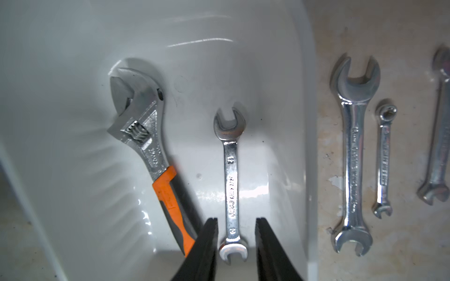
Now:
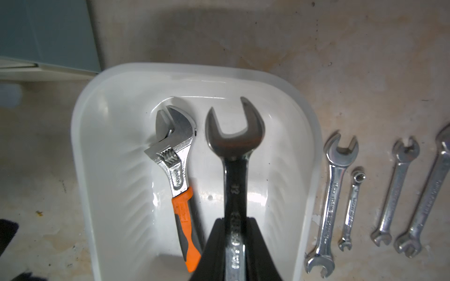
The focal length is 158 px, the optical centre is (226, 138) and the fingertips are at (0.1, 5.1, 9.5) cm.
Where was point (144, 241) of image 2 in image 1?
[135, 238]
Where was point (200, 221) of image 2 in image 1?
[193, 205]
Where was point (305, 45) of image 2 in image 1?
out of view
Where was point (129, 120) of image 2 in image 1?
[78, 94]
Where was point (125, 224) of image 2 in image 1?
[98, 219]
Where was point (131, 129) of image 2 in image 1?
[82, 106]
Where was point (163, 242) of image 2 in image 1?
[159, 236]
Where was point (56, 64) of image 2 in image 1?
out of view
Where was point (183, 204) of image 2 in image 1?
[165, 187]
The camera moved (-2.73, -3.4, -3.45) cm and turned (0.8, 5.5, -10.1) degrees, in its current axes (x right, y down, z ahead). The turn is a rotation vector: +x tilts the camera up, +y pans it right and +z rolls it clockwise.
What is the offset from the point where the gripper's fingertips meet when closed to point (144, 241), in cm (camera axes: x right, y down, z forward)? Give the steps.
Match in image 1: (135, 238)
Lens distortion: small
Corrected for the turn = (135, 238) rotated by (-0.8, -5.5, 10.1) degrees = (95, 228)
Shift in x = 95 − 144 = -49 px
Pixels from centre = 95 − 226 = -131 px
Depth = (focal length × move right − pixels from centre × move ahead) / shift = (158 × (-2.73) − (-131) × (-3.45)) / (-49) = (-431.34 − 451.95) / (-49) = -883.29 / (-49) = 18.0 cm
Right of the camera ≈ -9.4 cm
Down from the camera ≈ 11.0 cm
Offset = (right, down, depth) − fingertips = (-9.4, 11.0, 18.0) − (0.1, 5.1, 9.5) = (-9.5, 5.9, 8.5) cm
Would closing now pinch that exact spot? no
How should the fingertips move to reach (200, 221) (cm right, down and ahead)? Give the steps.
Match in image 1: (193, 205)
Lens distortion: small
Corrected for the turn = (193, 205) rotated by (-0.8, -5.5, 10.1) degrees = (165, 201)
Shift in x = 165 − 200 = -35 px
Pixels from centre = 165 − 226 = -61 px
Depth = (focal length × move right − pixels from centre × move ahead) / shift = (158 × (-2.73) − (-61) × (-3.45)) / (-35) = (-431.34 − 210.45) / (-35) = -641.79 / (-35) = 18.3 cm
Right of the camera ≈ -3.0 cm
Down from the camera ≈ 8.9 cm
Offset = (right, down, depth) − fingertips = (-3.0, 8.9, 18.3) − (0.1, 5.1, 9.5) = (-3.1, 3.8, 8.8) cm
Would closing now pinch that exact spot? no
